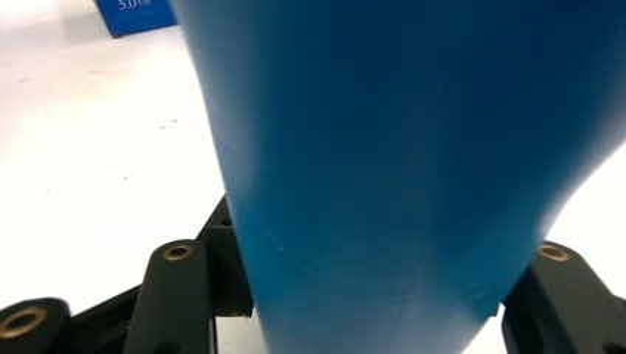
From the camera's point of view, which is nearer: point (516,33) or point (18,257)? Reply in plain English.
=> Point (516,33), by the look of it.
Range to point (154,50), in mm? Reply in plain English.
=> I'd say 334 mm.
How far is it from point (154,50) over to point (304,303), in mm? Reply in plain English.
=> Best guess: 353 mm.
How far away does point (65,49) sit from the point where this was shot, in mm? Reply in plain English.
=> That's 337 mm.
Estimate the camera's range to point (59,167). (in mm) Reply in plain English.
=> It's roughly 215 mm from the lens.
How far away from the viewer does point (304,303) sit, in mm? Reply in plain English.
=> Point (304,303) sits about 64 mm away.
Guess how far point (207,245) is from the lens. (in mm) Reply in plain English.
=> The depth is 80 mm.
